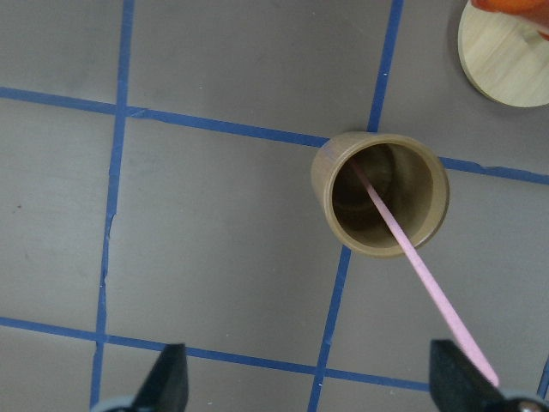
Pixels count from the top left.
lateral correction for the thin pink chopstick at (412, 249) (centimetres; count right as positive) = +7.5
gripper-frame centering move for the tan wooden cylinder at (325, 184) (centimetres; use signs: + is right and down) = (+2.0, -6.0)
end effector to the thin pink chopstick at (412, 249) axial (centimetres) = 10.0
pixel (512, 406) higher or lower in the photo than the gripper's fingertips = lower
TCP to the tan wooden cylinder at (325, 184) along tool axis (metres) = 0.109
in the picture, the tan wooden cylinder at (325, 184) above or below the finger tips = above
